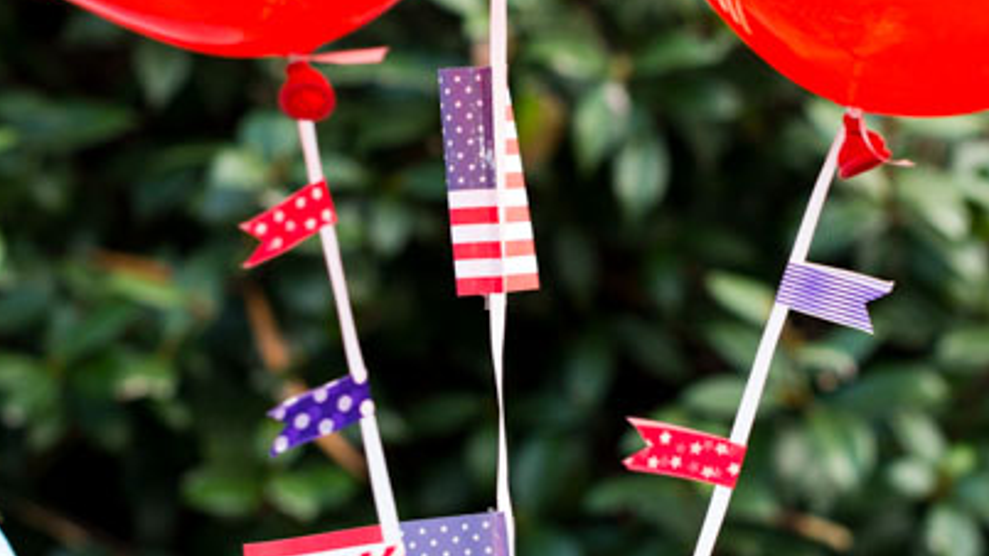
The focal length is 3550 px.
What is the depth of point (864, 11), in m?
1.186
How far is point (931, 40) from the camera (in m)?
1.194
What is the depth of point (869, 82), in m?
1.222
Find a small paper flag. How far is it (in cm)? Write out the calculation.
Location: (476, 188)
Edges: (463, 65), (503, 291)
Size in pixels = sqrt((503 - 463)**2 + (291 - 65)**2) = 230 px
True size ~ 7.9 cm
Depth = focal length * true size / size in pixels = 3550 * 7.9 / 230 = 121.9 cm
